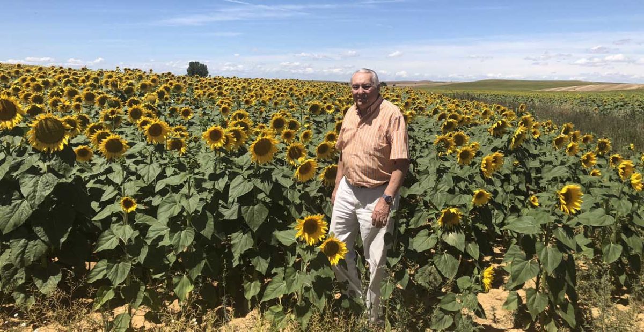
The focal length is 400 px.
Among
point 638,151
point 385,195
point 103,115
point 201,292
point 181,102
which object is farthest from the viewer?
point 638,151

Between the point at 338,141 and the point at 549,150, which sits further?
the point at 549,150

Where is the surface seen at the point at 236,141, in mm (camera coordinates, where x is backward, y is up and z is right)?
(-4246, 255, -905)

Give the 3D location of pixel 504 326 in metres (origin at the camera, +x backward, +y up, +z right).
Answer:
(-4.16, -1.67, 1.89)

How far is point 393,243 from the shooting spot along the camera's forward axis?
12.7 feet

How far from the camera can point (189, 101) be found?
959 centimetres

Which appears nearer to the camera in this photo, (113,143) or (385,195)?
(385,195)

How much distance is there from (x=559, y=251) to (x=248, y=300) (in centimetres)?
303

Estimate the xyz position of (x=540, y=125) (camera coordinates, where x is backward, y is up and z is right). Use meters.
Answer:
(-8.88, 0.89, 4.82)

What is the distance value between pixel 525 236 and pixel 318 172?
2.36m

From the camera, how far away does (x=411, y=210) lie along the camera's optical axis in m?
4.93

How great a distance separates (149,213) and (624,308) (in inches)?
212

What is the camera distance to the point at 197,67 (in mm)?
35781

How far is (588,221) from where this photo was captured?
137 inches

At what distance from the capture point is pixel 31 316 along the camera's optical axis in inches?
156

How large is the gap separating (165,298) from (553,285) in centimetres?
388

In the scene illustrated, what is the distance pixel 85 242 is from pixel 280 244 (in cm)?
204

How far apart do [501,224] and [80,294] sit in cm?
565

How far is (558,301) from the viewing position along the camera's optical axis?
3627 millimetres

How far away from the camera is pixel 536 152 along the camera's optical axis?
6738 millimetres

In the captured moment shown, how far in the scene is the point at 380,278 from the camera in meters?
3.85

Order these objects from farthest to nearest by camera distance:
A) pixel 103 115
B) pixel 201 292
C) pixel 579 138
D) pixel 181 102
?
1. pixel 181 102
2. pixel 579 138
3. pixel 103 115
4. pixel 201 292

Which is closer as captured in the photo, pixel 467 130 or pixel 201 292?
pixel 201 292
